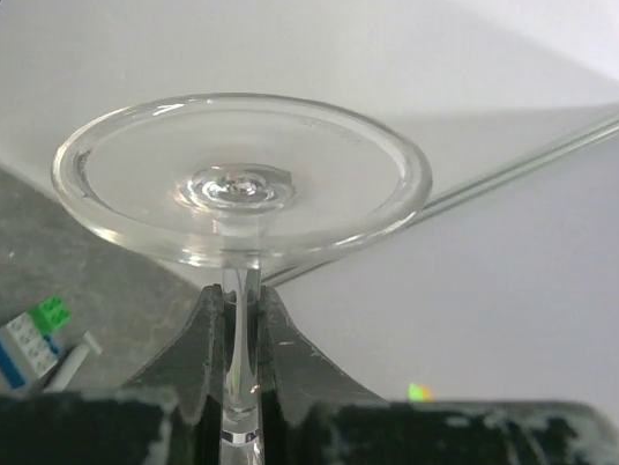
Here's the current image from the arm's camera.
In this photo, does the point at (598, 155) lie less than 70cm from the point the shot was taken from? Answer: No
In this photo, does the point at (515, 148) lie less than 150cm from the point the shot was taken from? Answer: Yes
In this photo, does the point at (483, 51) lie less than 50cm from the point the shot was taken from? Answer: No
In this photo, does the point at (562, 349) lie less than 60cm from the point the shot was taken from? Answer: No
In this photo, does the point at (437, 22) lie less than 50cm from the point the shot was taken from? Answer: No
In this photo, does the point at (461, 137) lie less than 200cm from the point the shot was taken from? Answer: Yes
